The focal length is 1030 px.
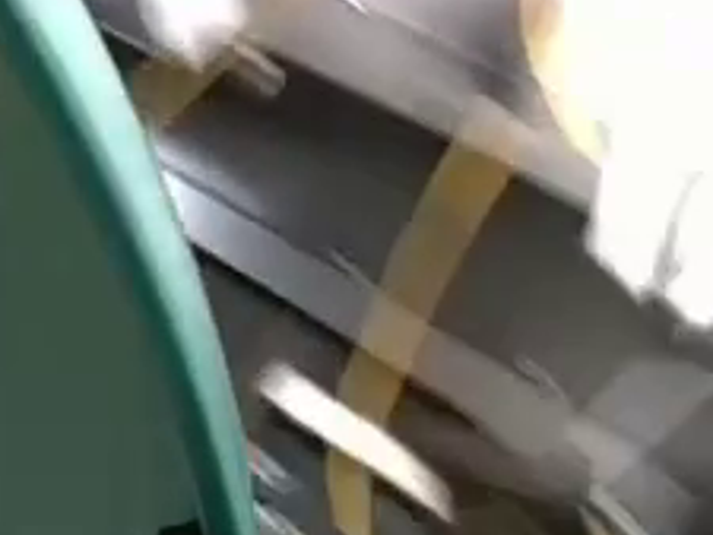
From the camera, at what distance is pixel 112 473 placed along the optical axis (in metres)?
0.111

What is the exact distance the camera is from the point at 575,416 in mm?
3484

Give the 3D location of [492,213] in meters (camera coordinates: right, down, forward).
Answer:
(0.456, -0.180, 3.896)

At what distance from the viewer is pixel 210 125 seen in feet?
14.122

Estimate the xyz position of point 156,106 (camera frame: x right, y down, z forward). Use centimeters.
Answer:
(-83.7, -67.6, 432.3)

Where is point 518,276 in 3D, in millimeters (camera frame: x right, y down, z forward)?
(528, 43, 3752)

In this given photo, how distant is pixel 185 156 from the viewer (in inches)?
166.91

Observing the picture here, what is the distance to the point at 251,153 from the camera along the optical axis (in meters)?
4.196

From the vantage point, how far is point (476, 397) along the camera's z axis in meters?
3.565

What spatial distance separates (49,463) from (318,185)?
396.6 cm

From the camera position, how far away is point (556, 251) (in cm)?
377.9

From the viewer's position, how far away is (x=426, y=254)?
3847 mm

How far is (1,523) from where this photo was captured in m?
0.126
